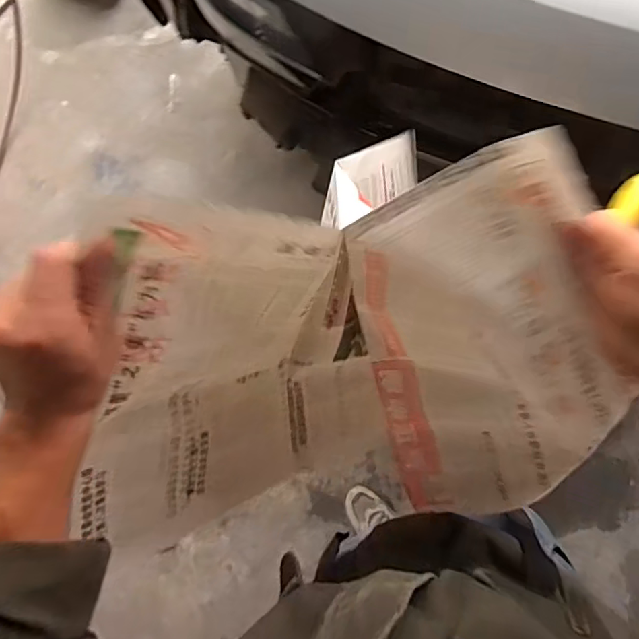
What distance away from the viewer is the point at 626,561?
1.297m

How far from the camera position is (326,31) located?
0.660 metres

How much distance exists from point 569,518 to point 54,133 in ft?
6.043

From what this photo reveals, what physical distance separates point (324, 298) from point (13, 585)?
319 millimetres

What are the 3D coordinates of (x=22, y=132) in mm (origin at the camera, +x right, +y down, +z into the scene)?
(-907, -595, 1747)

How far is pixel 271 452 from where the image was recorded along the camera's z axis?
598 mm

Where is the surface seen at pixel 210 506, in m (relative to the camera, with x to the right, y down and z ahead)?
(-0.100, 0.176, 0.585)

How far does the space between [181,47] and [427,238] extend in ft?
5.540

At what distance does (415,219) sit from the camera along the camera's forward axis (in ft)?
1.178

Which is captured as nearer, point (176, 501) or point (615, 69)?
point (176, 501)

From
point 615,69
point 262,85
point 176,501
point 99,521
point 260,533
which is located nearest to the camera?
point 99,521

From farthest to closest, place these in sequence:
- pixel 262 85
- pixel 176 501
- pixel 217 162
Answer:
pixel 217 162 > pixel 262 85 > pixel 176 501

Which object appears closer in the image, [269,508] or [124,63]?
[269,508]

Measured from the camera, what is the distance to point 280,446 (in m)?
0.610

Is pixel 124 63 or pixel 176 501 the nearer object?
pixel 176 501

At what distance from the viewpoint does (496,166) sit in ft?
1.074

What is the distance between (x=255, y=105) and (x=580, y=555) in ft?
4.233

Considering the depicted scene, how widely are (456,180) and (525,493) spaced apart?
336 millimetres

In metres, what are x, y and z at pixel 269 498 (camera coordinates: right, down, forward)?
(-0.108, 0.429, 1.449)

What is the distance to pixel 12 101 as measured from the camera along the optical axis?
1.740m

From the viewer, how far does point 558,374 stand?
389mm

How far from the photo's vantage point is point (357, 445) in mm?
687

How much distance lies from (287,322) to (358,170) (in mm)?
158
